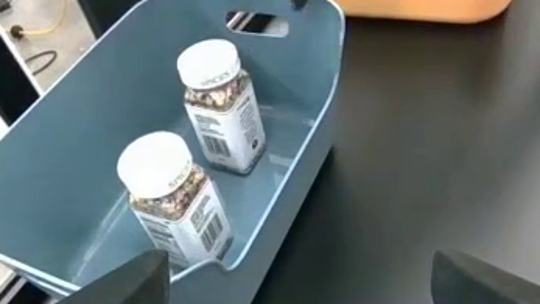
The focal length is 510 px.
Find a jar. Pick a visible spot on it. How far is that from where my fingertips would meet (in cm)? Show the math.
Where the fingertips would meet: at (303, 269), depth ≈ 11.0 cm
Jar: at (175, 198), depth ≈ 31.5 cm
Ahead = object depth - fingertip depth = 31.5 - 11.0 = 20.5 cm
Right of the fingertips ≈ -6.1 cm
Down from the fingertips ≈ -0.8 cm
Total distance = √(ahead² + right² + down²) = √(20.5² + (-6.1)² + (-0.8)²) = 21.4 cm
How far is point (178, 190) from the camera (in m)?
0.315
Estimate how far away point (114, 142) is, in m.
0.427
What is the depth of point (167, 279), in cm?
10.6
